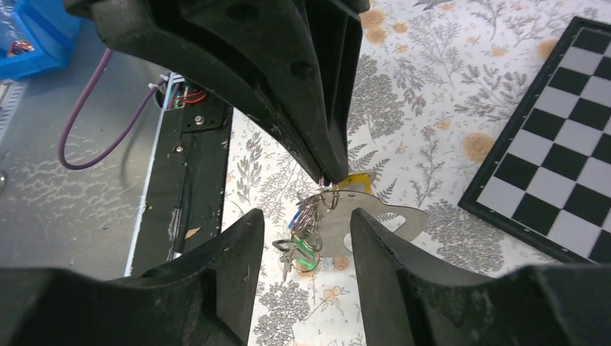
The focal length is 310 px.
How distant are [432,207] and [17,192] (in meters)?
0.647

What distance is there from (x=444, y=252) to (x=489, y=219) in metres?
0.059

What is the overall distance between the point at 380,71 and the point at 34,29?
2.051 ft

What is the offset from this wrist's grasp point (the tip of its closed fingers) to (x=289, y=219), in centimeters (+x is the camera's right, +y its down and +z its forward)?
(-2.3, 3.6, 24.6)

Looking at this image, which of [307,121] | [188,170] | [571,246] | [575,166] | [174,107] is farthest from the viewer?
[174,107]

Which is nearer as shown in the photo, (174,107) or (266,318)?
(266,318)

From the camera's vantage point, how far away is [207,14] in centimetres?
7.5

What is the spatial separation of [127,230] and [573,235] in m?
0.534

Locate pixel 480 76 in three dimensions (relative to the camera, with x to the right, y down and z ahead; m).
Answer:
(0.237, -0.138, 0.424)

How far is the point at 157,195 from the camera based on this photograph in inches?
17.69

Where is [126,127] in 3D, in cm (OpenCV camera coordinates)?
(-28.3, -7.7, 48.2)

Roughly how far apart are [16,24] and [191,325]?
817 millimetres

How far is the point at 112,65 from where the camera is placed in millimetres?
603

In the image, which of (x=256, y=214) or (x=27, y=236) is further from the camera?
(x=27, y=236)

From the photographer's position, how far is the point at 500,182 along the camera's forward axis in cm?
34.1

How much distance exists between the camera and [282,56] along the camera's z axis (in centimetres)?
9.5

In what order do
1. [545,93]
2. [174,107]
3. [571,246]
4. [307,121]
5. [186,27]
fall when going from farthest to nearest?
1. [174,107]
2. [545,93]
3. [571,246]
4. [307,121]
5. [186,27]

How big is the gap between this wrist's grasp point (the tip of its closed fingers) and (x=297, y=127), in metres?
0.044

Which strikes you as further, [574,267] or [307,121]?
[307,121]

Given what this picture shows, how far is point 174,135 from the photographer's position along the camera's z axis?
0.491m

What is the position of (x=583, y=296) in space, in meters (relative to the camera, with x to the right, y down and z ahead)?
(0.028, 0.012, 0.031)

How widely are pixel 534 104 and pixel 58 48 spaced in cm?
81.8

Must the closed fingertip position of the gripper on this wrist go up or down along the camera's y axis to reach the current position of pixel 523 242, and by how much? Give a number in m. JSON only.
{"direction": "down", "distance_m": 0.049}

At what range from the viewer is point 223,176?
44.3cm

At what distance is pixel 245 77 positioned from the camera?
107 mm

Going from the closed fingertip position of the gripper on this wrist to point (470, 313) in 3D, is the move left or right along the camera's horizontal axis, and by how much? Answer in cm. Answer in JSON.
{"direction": "right", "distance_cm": 2.5}

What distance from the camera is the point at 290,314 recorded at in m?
0.350
